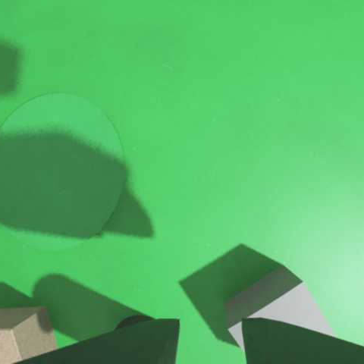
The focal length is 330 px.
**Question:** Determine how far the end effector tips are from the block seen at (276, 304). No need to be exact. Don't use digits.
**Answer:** two inches

